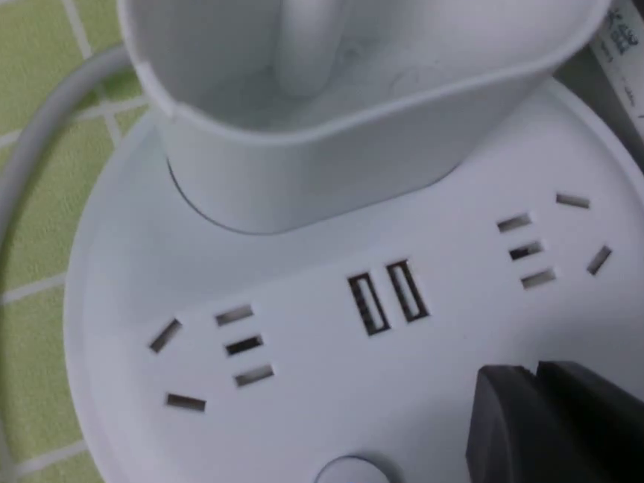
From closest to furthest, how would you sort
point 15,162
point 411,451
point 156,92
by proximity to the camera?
point 156,92 → point 411,451 → point 15,162

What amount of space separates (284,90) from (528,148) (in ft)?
0.181

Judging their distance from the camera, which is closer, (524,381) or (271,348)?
(524,381)

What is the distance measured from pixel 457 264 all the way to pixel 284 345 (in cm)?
4.0

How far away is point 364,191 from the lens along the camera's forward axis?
12.8 cm

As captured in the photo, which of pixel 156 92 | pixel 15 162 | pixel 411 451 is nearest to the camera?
pixel 156 92

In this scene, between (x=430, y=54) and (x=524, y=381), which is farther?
(x=430, y=54)

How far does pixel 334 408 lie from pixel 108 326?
1.88 inches

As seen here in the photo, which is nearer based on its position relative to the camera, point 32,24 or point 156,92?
point 156,92

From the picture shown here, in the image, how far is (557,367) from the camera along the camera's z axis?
11.5 cm

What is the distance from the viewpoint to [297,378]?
0.437 feet

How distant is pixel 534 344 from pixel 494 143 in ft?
0.144

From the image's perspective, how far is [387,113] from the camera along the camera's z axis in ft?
0.294

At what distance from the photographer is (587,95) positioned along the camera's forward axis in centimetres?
17.5

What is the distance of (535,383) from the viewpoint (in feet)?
0.358

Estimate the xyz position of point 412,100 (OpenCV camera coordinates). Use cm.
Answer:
(1.2, -1.9, 9.0)

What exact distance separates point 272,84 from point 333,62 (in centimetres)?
1.5

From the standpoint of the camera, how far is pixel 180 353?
0.131 m

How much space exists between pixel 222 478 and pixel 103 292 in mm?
44

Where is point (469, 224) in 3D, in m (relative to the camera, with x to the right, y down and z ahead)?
(0.031, -0.004, 0.146)

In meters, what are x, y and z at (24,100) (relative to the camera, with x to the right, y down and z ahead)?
(-0.077, -0.036, 0.169)

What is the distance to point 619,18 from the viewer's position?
6.17 inches

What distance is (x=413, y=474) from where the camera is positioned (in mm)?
132
